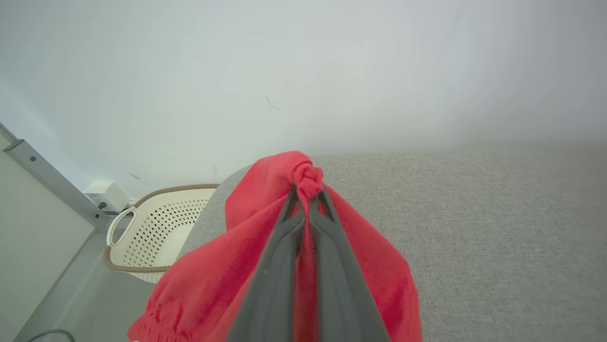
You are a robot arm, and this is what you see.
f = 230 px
[request] which is deeper the spot at pixel column 457, row 68 or the spot at pixel column 127, row 134
A: the spot at pixel column 127, row 134
B: the spot at pixel column 457, row 68
[reply] A
[request] the depth at the spot at pixel column 234, row 124?
A: 0.449 metres
B: 1.422 metres
C: 0.252 metres
D: 0.799 metres
[reply] A
[request] From the camera's point of view, how much farther is the spot at pixel column 135, row 130 than the spot at pixel column 481, row 21?
A: 0.312 metres
B: 0.192 metres
[reply] B
[request] How far off is the spot at pixel column 419, row 80 from whoever took this picture?
A: 0.355 metres
B: 0.190 metres
[reply] A
[request] Quick one: depth of the spot at pixel column 536, row 103?
A: 0.669 metres
B: 0.350 metres
[reply] B
[request] Using depth, how far is the spot at pixel column 419, row 80 from the spot at pixel column 481, row 21?
A: 0.103 metres
B: 0.050 metres
[reply] A
